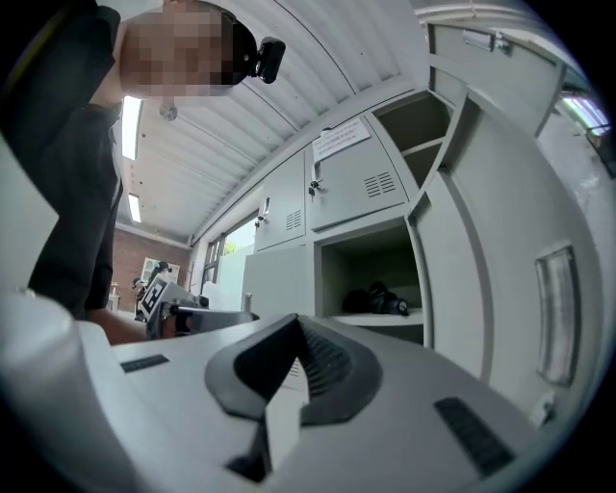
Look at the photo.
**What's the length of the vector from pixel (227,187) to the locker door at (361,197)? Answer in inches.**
approx. 92.5 in

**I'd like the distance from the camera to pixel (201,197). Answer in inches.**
approx. 86.2 in

